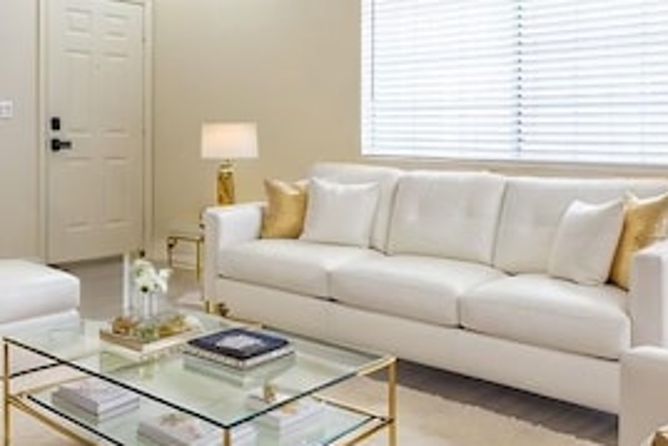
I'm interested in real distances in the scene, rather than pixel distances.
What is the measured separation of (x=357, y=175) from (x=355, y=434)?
224cm

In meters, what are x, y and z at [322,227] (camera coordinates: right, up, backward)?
(-0.08, -0.02, -4.29)

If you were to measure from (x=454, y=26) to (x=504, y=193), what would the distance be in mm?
1292

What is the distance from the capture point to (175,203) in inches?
240

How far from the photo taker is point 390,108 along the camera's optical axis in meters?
5.08

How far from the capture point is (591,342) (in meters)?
3.14

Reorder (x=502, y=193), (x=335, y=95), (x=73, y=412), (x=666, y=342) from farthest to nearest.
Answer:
(x=335, y=95) > (x=502, y=193) > (x=666, y=342) > (x=73, y=412)

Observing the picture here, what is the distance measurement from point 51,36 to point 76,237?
4.97ft

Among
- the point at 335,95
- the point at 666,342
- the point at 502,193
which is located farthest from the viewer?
the point at 335,95

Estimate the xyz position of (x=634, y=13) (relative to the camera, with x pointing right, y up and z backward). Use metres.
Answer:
(1.49, 1.08, -4.24)

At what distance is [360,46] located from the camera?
199 inches

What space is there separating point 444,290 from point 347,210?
97 centimetres

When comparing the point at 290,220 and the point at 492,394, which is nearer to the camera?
the point at 492,394

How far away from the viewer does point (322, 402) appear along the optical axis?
2.60 meters

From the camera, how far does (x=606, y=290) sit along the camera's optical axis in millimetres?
3415

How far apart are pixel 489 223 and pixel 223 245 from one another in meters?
1.33

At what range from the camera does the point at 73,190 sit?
5587 mm

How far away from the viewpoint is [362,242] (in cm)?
426

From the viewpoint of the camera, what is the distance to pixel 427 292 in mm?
3481

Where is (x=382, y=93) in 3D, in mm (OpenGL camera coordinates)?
(291, 839, -5095)

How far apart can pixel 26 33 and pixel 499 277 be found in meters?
3.51

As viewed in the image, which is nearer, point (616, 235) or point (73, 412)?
point (73, 412)

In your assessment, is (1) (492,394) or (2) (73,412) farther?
(1) (492,394)
